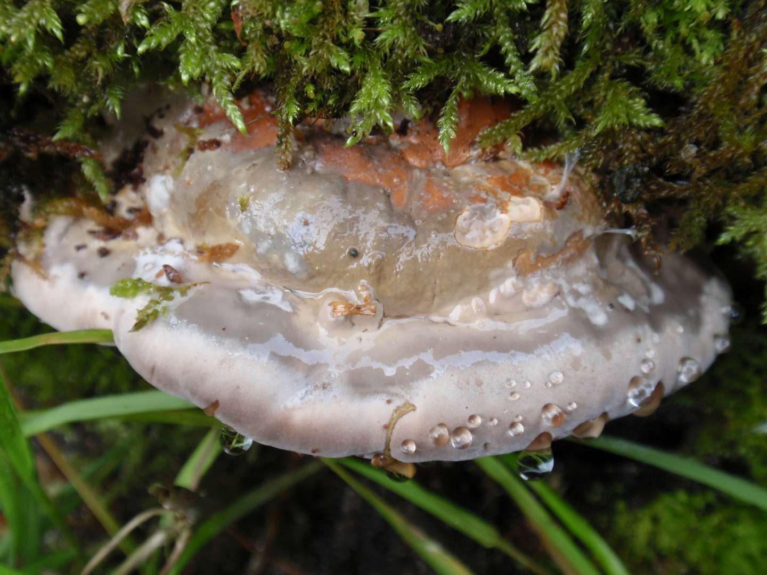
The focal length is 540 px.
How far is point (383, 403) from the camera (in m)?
0.079
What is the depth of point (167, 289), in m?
0.085
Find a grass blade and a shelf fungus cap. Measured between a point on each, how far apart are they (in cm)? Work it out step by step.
Grass blade: at (101, 409), depth ~ 10.0 cm
Shelf fungus cap: at (389, 293), depth ~ 8.5 cm
Difference across the image ~ 5.7 cm
Depth difference = 10.0 - 8.5 = 1.5 cm
Straight-line distance = sqrt(difference across the image**2 + depth difference**2) = sqrt(5.7**2 + 1.5**2) = 5.9 cm
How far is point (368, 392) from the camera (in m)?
0.079
